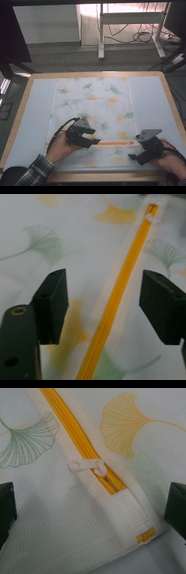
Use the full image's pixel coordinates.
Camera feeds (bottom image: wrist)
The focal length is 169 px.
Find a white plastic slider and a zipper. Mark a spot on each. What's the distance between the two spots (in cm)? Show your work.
White plastic slider: pixel (88, 465), depth ~ 10.9 cm
Zipper: pixel (74, 431), depth ~ 12.2 cm
Gap in the image plane ~ 2.8 cm
Depth gap = 12.2 - 10.9 = 1.3 cm
Distance = sqrt(gap in the image plane**2 + depth gap**2) = sqrt(2.8**2 + 1.3**2) = 3.1 cm
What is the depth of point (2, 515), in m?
0.074
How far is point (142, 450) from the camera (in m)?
0.116
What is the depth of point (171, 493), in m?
0.078
